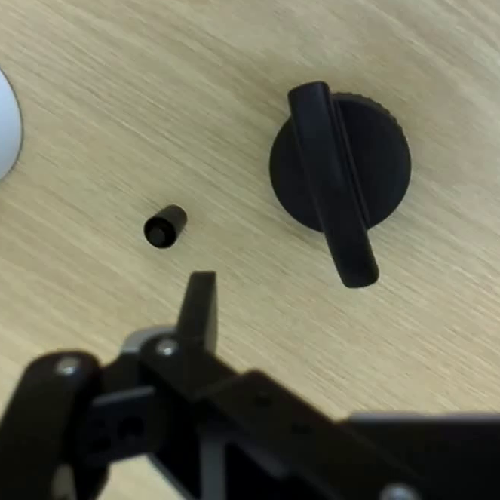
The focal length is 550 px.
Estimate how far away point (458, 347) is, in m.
0.31
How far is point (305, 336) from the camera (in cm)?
32.4
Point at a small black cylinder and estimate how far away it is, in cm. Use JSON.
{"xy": [164, 226], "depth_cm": 28.5}
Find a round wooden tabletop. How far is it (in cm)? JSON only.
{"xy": [490, 70], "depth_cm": 25.4}
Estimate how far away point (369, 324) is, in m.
0.31
